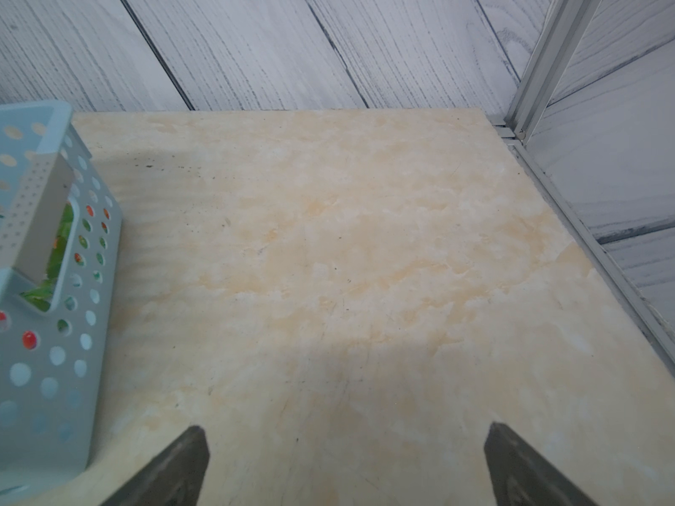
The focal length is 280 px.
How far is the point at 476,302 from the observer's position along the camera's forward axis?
193 millimetres

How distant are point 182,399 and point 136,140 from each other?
10.41 inches

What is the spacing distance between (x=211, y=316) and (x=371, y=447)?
0.393ft

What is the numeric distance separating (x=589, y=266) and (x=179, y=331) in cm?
29.9

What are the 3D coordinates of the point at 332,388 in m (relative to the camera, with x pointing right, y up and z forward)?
(-0.002, -0.072, 0.159)

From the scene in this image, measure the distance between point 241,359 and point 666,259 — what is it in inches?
13.54

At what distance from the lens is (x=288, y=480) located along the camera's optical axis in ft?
0.436

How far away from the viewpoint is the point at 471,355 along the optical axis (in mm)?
171

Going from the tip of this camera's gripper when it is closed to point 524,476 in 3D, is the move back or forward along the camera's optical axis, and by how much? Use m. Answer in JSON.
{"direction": "back", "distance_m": 0.024}

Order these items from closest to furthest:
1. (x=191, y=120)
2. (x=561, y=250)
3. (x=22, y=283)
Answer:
(x=22, y=283) < (x=561, y=250) < (x=191, y=120)

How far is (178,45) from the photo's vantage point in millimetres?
325

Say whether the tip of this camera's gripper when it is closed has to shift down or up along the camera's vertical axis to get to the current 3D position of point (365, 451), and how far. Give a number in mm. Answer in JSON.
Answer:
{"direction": "down", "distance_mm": 40}

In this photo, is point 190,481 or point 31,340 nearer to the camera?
point 190,481

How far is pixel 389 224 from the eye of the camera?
0.236m

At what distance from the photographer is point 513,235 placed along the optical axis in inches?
9.12

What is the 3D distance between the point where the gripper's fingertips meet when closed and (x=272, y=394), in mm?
77

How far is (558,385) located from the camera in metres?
0.160

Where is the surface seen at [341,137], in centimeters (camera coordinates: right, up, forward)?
(0.5, 11.7, 31.3)

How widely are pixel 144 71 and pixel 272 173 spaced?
0.212 meters

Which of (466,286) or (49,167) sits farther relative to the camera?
(466,286)

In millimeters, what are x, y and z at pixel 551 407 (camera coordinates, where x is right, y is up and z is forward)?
(121, -82, 153)

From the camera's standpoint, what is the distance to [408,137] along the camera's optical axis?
31.4 cm

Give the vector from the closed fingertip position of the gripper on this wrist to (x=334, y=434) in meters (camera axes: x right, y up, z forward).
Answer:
(-0.006, -0.034, 0.051)

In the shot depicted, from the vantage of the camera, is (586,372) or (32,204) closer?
(32,204)

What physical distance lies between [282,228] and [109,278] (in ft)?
0.381

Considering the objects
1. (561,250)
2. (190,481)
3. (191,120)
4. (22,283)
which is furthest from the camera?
(191,120)

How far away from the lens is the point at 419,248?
8.70 inches
